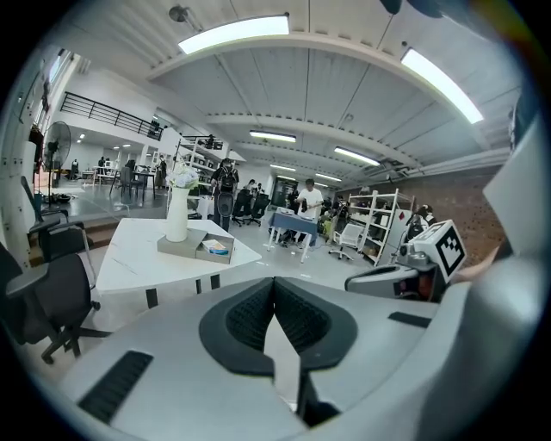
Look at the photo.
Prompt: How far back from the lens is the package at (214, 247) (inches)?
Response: around 23.8 in

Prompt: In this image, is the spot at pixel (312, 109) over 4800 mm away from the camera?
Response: no

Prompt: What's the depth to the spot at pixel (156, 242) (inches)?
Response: around 20.0 in

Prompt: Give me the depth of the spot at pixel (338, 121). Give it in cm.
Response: around 212.2 cm

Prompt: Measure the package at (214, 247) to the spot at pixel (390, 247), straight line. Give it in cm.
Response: around 352.9 cm

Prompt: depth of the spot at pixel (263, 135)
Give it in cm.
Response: around 293.4 cm

